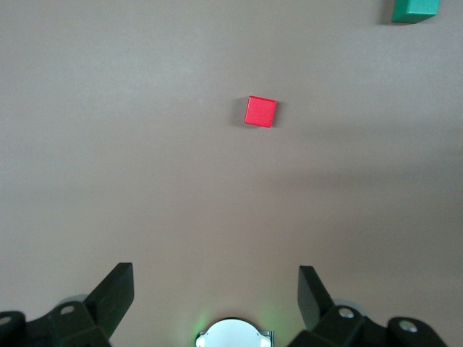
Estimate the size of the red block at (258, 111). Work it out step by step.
Physical size ~ 5.0 cm
Opposite edges: (246, 109), (273, 114)
Apparent size = sqrt((273 - 246)**2 + (114 - 109)**2) = 27 px
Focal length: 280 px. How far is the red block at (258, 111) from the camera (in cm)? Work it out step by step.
Depth = focal length * physical size / apparent size = 280 * 5.0 / 27 = 51.9 cm
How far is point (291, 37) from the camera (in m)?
0.52
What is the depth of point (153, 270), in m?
0.68
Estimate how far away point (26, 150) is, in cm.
61.0
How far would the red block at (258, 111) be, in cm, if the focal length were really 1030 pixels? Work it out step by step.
Depth = focal length * physical size / apparent size = 1030 * 5.0 / 27 = 190.7 cm
